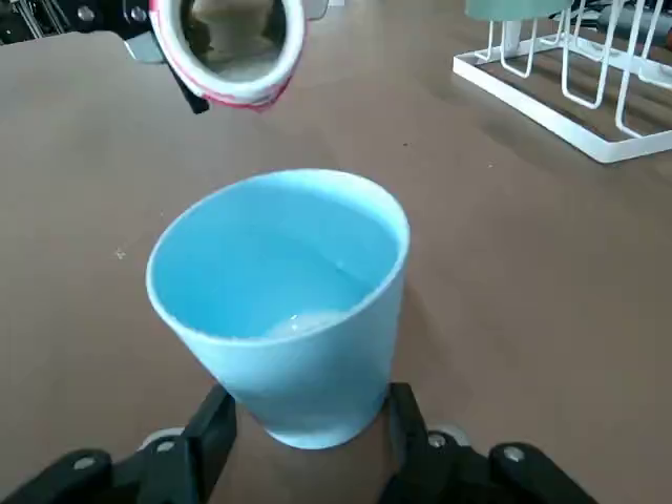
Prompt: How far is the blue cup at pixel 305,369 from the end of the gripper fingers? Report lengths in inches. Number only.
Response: 2.3

